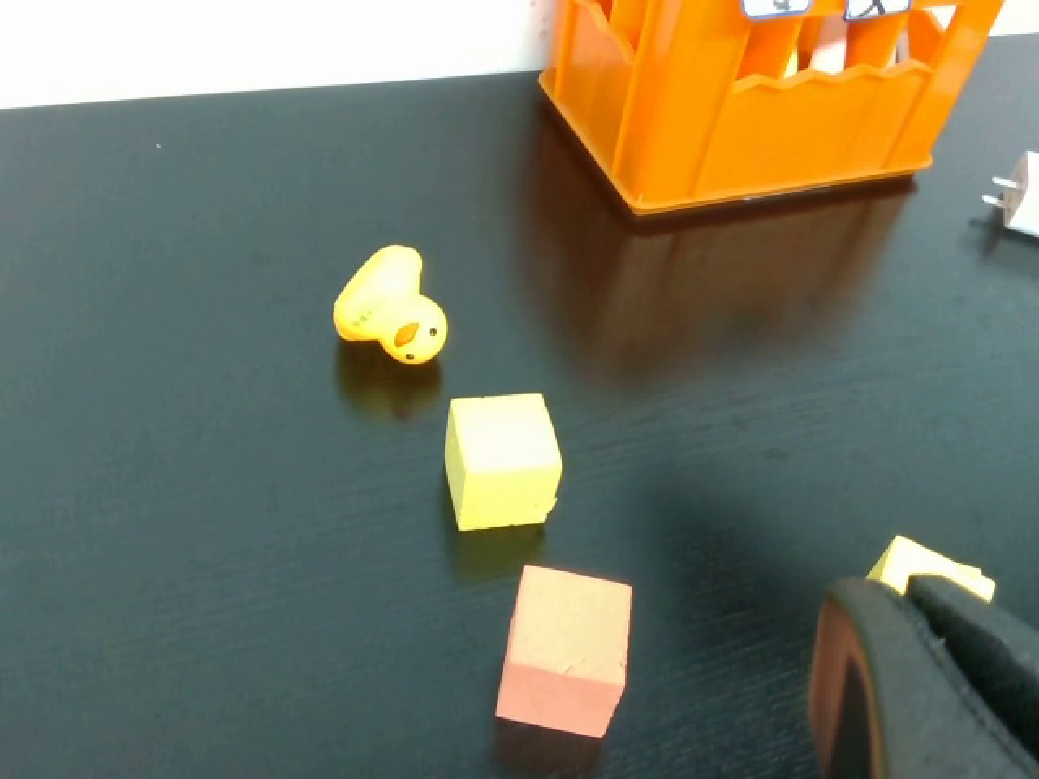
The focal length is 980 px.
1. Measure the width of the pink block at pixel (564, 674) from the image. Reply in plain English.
From the image, the width of the pink block at pixel (564, 674) is estimated at 3.7 centimeters.
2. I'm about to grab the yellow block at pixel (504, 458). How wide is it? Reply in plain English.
A gripper closing on the yellow block at pixel (504, 458) needs an opening of about 4.4 centimeters.
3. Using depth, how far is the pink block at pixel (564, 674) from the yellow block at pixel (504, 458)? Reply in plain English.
Measured in 3D, the distance from the pink block at pixel (564, 674) to the yellow block at pixel (504, 458) is 8.2 centimeters.
